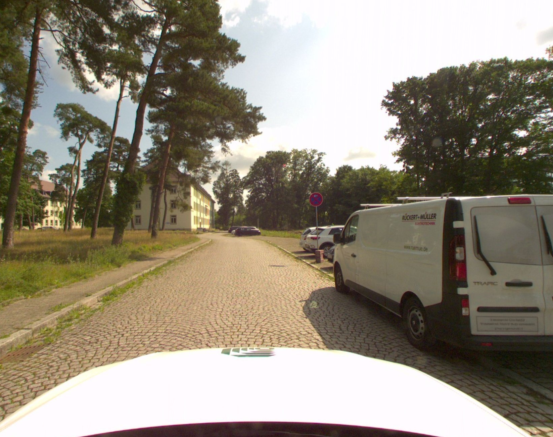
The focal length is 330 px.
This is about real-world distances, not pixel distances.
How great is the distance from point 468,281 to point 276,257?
12.9 metres

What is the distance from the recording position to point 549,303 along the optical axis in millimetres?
3755

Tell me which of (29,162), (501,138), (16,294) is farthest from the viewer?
(29,162)

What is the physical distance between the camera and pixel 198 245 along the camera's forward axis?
2532 cm

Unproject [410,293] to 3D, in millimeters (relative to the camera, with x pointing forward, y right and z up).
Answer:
(4553, 1759, -997)

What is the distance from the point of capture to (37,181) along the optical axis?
64644mm

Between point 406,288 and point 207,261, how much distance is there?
1090 centimetres

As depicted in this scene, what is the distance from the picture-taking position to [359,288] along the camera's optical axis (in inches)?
253

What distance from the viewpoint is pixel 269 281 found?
9061 mm

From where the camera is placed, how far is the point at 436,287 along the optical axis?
3.95 meters

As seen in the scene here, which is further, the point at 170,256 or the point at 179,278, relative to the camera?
the point at 170,256

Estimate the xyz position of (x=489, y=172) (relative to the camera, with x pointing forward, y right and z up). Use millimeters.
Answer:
(49733, 29751, 6366)

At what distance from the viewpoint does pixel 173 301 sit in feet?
21.7

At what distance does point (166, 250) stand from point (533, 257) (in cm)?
1815

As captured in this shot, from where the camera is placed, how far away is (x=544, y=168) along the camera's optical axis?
46808 millimetres

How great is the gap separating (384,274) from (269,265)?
7777mm

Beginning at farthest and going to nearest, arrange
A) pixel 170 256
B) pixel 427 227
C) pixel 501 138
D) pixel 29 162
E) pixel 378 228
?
1. pixel 29 162
2. pixel 501 138
3. pixel 170 256
4. pixel 378 228
5. pixel 427 227

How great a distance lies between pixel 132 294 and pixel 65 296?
1410mm

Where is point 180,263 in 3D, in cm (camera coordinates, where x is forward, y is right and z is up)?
(1374, -421, -193)

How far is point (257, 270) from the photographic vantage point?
36.8 ft

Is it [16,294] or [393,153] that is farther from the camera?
[393,153]

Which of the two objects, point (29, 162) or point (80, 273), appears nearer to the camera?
point (80, 273)

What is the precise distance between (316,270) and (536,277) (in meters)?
8.64
